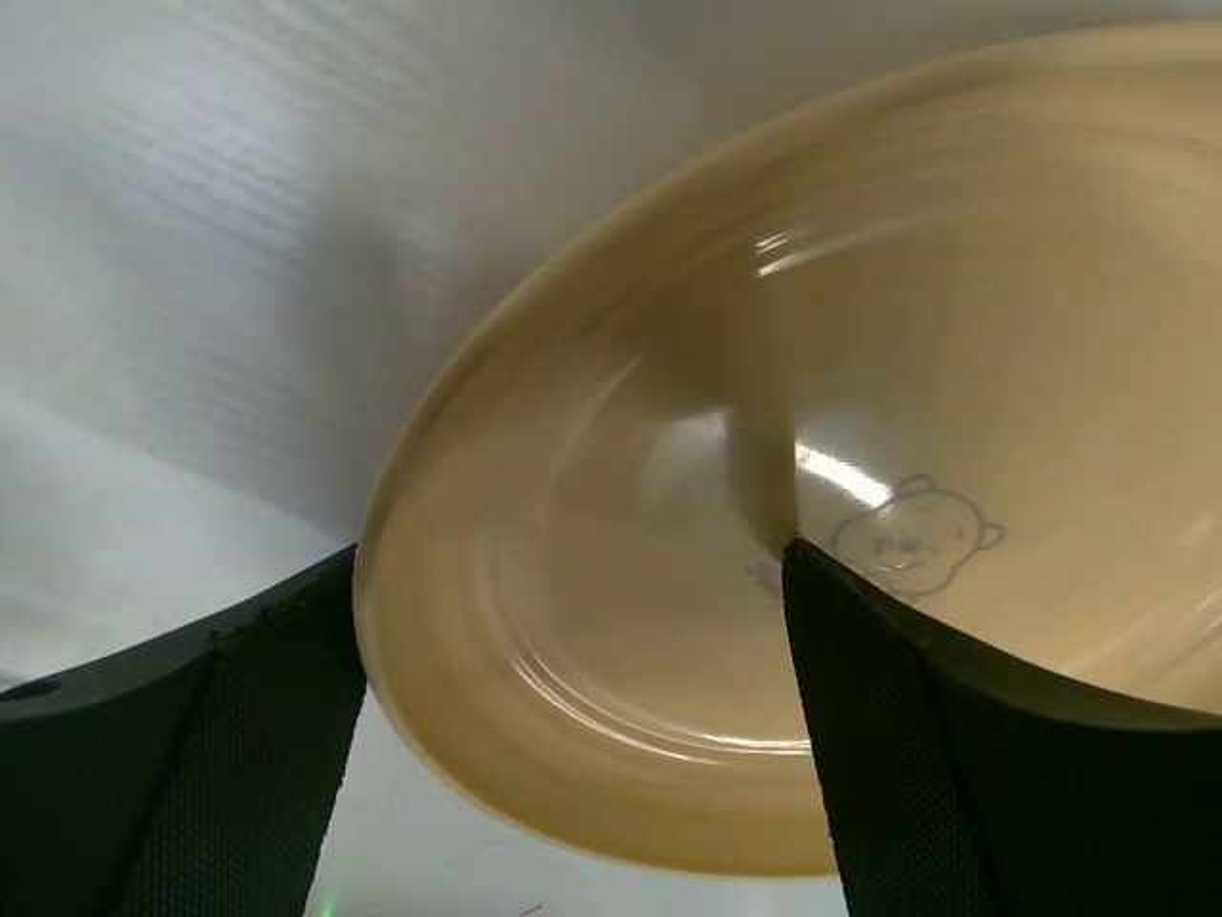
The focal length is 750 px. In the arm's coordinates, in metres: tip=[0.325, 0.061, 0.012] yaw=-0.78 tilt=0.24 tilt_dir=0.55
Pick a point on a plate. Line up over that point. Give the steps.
Plate: at (909, 329)
Spot straight below the gripper: (580, 549)
Error right in the image ≈ 0.054 m
Error up in the image ≈ 0.049 m
Image right, in the arm's axes = (cos(yaw), sin(yaw)) = (cos(-0.78), sin(-0.78)) = (0.711, -0.703)
Image up, in the arm's axes = (-sin(yaw), cos(yaw)) = (0.703, 0.711)
Move = error right · image right + error up · image up = 0.054 · (0.711, -0.703) + 0.049 · (0.703, 0.711) = (0.073, -0.003) m
Target = tip + move = (0.325, 0.061) + (0.073, -0.003) = (0.398, 0.058) m
Length of the move = √(0.073² + (-0.003)²) = 0.073 m
Lined up before the move (within 0.02 m)? 0.073 ≥ 0.02, so no
